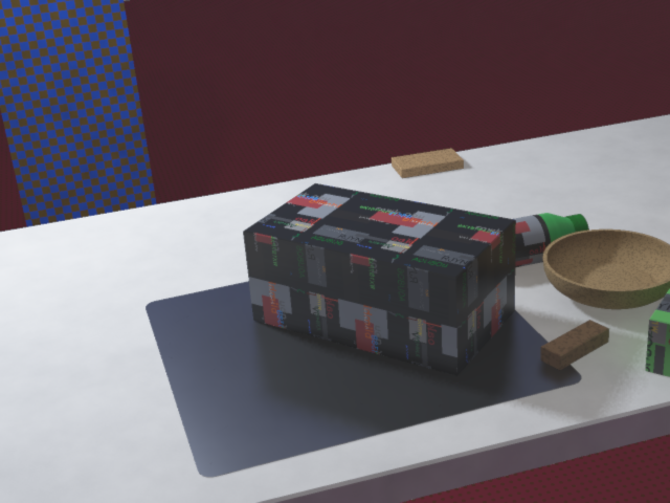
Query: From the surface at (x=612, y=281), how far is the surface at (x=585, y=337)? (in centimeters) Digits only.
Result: 10.7
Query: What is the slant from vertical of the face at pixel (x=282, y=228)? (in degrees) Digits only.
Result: 90
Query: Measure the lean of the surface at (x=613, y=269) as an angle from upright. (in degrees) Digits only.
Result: 90
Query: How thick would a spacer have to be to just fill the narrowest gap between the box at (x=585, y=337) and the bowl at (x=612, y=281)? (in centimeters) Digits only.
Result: 1.9
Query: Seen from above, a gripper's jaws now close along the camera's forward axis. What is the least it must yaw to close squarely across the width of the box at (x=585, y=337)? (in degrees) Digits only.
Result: 38
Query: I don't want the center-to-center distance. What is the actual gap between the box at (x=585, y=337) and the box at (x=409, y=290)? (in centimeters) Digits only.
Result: 4.7
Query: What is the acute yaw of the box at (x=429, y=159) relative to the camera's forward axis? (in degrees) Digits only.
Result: 78
